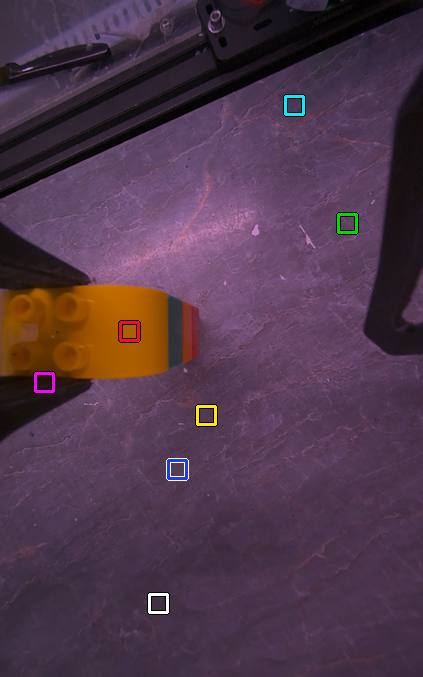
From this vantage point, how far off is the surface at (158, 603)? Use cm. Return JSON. {"result_cm": 23.4}
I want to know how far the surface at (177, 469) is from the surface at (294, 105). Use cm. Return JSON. {"result_cm": 36.1}
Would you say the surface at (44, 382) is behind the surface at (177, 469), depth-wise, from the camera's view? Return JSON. {"result": false}
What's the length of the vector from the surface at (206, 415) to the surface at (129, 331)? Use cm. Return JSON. {"result_cm": 16.8}
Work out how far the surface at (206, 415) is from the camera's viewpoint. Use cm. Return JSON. {"result_cm": 22.9}
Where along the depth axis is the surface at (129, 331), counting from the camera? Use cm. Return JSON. {"result_cm": 8.3}
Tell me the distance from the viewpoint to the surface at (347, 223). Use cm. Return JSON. {"result_cm": 21.2}
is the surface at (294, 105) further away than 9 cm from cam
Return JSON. {"result": true}
